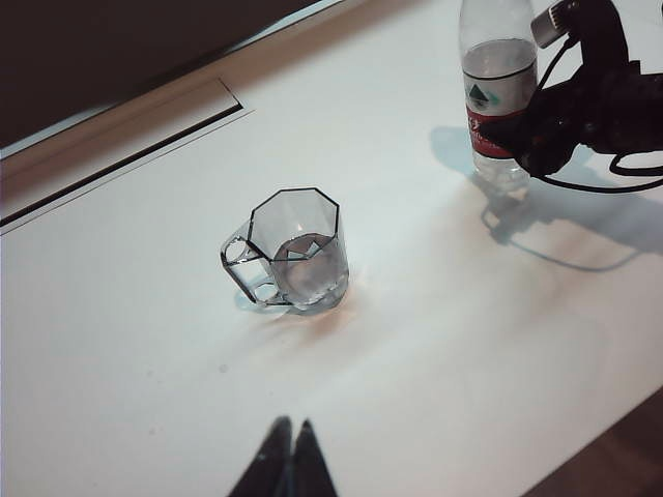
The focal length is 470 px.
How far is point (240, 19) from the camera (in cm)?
70.5
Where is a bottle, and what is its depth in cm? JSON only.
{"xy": [498, 49], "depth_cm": 38.6}
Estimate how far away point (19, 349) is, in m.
0.486
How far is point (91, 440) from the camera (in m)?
0.418
